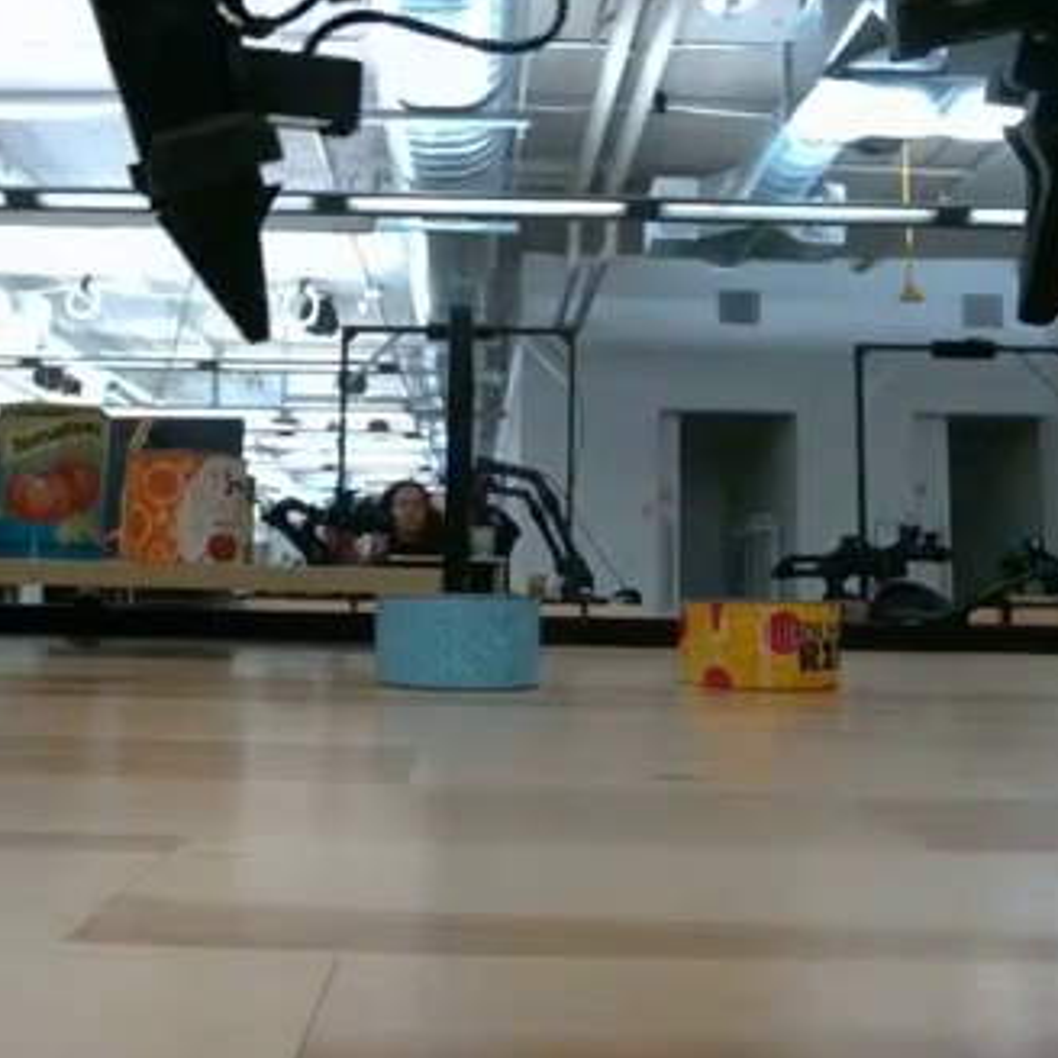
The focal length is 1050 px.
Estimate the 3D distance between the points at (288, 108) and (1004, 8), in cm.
29.7
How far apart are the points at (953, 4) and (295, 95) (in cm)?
28.1
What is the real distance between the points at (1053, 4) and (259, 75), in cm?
32.0
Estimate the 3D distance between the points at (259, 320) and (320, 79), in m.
0.117
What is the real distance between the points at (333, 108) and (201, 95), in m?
0.061
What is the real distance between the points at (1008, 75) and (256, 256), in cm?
33.3
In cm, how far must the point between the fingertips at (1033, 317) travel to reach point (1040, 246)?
3.1
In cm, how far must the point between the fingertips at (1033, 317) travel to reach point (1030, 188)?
4.8
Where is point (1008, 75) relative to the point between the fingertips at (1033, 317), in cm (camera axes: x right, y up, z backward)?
0.2, 10.1, -2.3
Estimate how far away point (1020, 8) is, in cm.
35.0
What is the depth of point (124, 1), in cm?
46.3
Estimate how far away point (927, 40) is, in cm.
36.2
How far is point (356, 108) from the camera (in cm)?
50.1
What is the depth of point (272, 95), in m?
0.485
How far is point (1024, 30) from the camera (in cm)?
38.9
